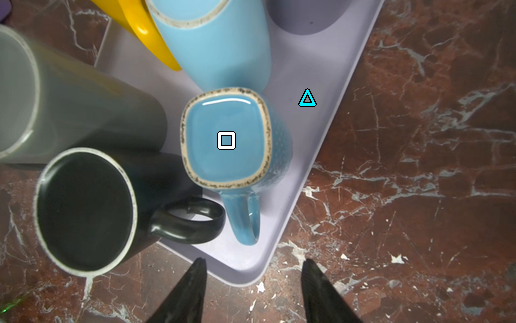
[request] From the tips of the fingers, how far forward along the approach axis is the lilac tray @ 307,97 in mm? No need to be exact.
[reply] 136 millimetres
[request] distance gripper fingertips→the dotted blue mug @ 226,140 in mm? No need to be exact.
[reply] 62 millimetres
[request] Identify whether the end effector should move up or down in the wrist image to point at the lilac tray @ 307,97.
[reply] Up
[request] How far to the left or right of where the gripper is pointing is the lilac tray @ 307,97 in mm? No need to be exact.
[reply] 61 millimetres to the right
